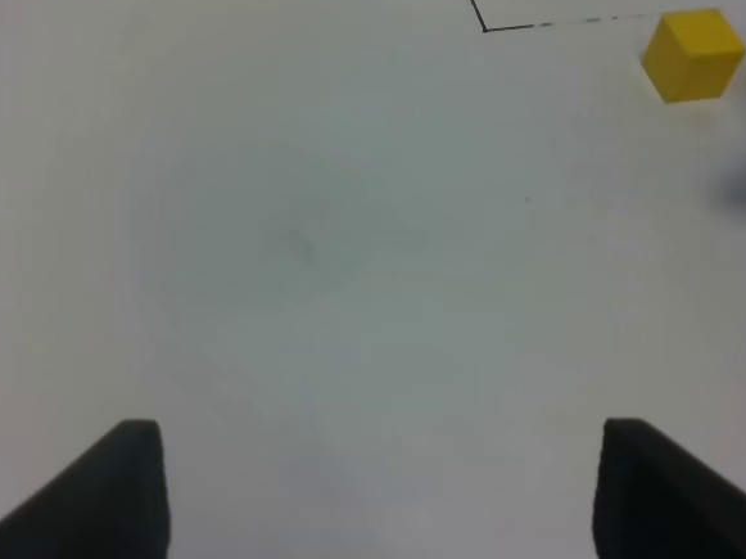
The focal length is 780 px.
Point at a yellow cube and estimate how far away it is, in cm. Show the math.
Position in the image: (693, 55)
Edges: (641, 61), (744, 49)
Size in pixels = √((744 - 641)² + (61 - 49)²) = 104 px
Real size ≈ 6.0 cm
Distance = focal length × real size / size in pixels = 780 × 6.0 / 104 = 45.0 cm
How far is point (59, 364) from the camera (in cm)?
37.4
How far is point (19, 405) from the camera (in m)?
0.362
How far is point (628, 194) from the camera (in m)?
0.437
